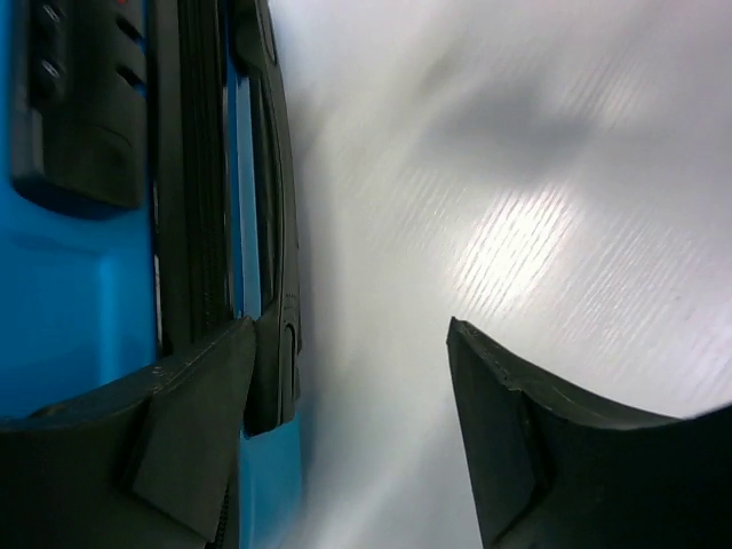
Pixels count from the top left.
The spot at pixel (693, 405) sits 21.3 centimetres from the camera.
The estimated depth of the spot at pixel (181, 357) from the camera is 10.6 centimetres.
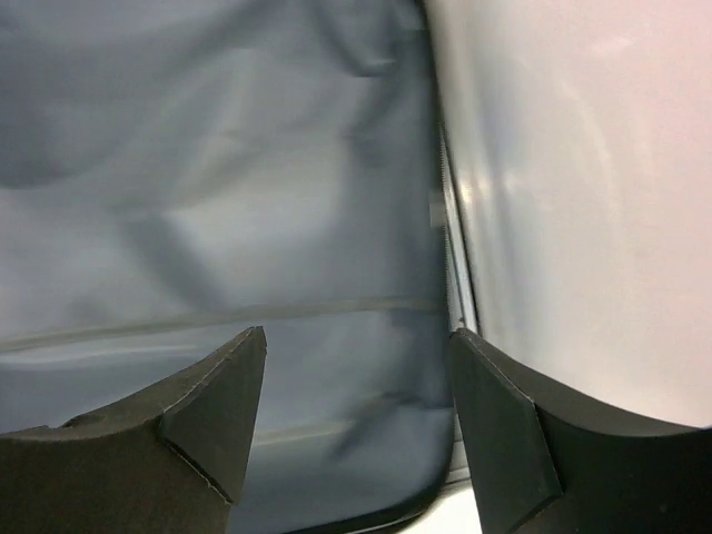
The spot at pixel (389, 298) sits 41.2 centimetres from the camera.
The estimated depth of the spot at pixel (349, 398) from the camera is 40.4 centimetres.
